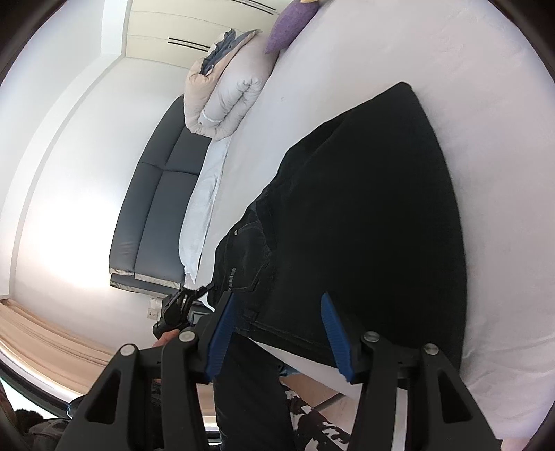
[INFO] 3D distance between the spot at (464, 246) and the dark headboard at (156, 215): 177.7 cm
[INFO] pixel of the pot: Not in the image
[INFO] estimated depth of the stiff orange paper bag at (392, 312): Stiff orange paper bag not found
